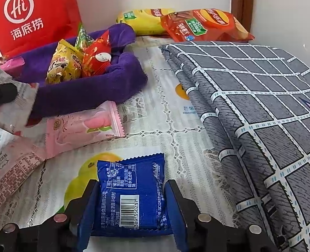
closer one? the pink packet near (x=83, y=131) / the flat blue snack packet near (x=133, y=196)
flat blue snack packet
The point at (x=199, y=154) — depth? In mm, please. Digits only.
145
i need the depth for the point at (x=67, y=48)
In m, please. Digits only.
0.203
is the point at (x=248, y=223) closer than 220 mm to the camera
yes
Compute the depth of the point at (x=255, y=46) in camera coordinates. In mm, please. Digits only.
263
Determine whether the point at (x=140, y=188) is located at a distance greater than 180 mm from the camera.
no
